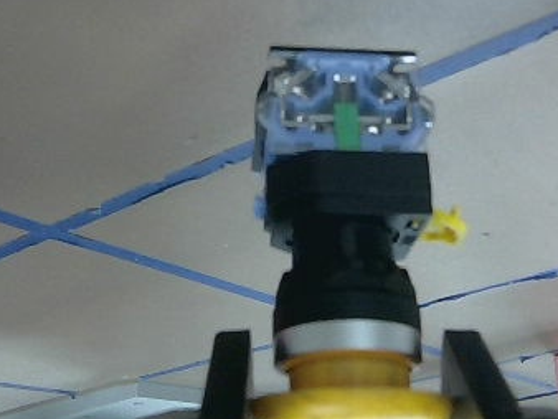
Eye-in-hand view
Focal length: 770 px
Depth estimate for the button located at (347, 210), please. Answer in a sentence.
Its depth is about 14.6 cm.

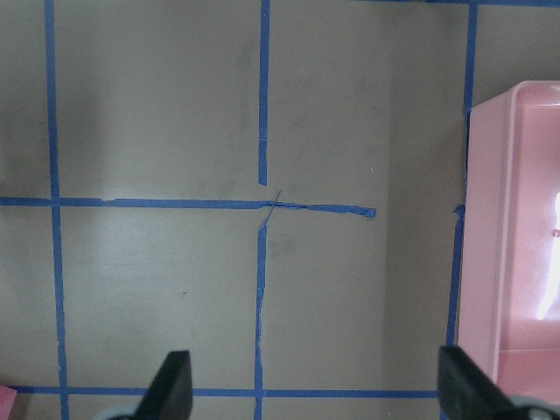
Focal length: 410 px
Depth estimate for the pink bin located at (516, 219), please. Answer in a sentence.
Its depth is about 48.4 cm.

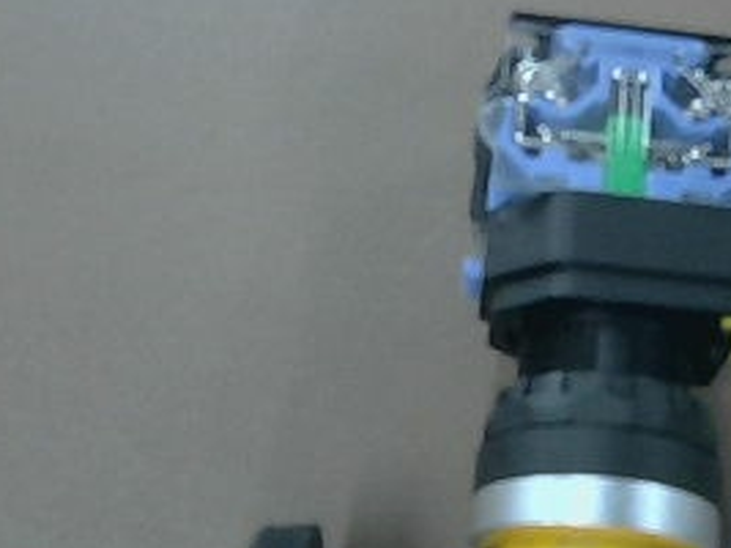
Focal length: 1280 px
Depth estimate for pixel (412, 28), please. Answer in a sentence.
Its depth is about 19.3 cm.

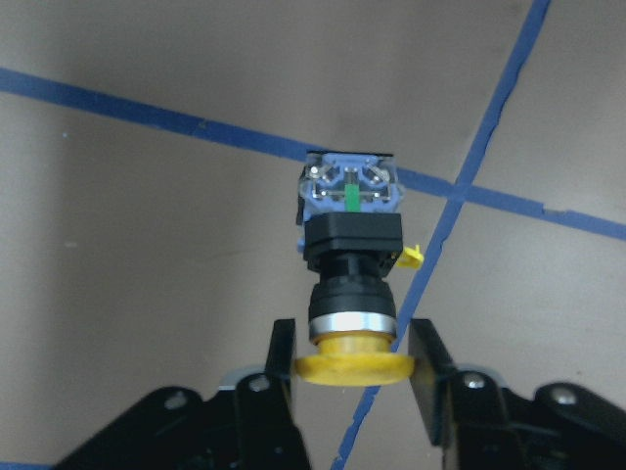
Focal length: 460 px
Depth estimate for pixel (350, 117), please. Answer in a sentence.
Its depth is about 22.1 cm.

